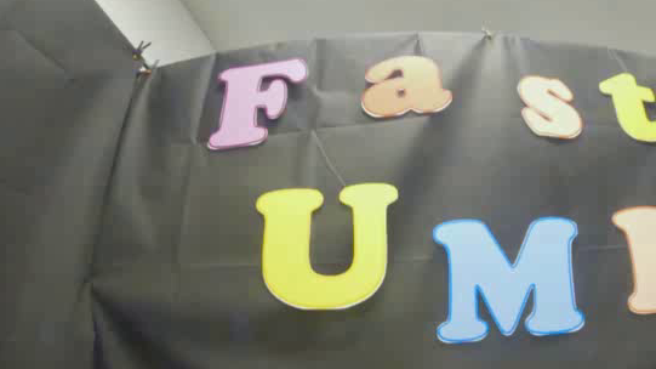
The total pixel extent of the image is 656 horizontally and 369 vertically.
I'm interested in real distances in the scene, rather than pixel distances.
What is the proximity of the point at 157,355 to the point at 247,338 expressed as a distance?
0.271 meters

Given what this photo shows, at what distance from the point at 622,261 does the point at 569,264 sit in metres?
0.169

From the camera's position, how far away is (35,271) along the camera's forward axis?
28.78 inches

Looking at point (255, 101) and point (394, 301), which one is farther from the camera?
point (255, 101)

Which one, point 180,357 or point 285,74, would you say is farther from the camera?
point 285,74

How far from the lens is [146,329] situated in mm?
878

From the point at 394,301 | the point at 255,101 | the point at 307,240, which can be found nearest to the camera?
the point at 394,301

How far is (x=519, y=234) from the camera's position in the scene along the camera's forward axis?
0.866m

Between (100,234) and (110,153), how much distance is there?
29.8 cm

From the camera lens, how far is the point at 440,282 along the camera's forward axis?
84.2 centimetres

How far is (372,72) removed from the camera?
3.817 feet

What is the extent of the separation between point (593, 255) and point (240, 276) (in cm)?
89.7

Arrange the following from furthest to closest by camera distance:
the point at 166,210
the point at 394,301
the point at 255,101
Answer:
the point at 255,101, the point at 166,210, the point at 394,301

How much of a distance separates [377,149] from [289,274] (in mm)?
430

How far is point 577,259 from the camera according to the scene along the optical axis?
80.4 cm

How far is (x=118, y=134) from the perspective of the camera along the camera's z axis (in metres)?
1.161

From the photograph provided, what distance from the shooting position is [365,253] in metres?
0.895

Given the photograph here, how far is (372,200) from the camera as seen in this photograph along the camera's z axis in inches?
37.47

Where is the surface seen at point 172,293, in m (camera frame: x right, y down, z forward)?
(-0.409, 0.299, 0.911)

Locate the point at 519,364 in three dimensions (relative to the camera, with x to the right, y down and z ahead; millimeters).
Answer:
(442, 455, 719)

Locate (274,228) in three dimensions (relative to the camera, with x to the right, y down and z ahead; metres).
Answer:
(-0.134, 0.122, 0.954)

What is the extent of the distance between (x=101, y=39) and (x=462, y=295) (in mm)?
1436

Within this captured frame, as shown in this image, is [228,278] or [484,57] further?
[484,57]
